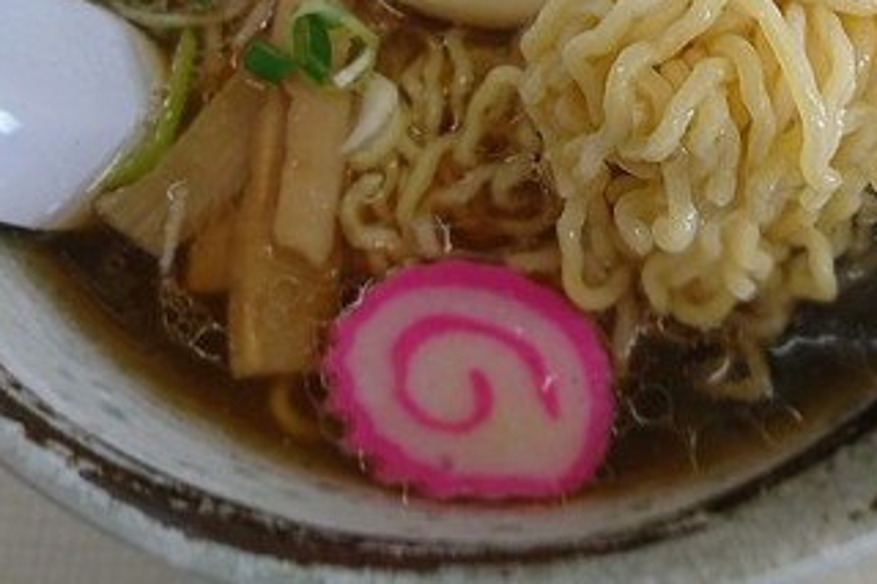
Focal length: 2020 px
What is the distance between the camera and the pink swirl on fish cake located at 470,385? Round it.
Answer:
I'd say 0.29 metres.
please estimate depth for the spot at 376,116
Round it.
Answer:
Looks like 0.32 metres.
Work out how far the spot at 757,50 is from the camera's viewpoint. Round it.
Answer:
0.28 metres.
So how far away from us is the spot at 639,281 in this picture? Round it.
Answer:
It's about 0.30 metres away.
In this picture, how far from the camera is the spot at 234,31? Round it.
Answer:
About 0.33 metres.
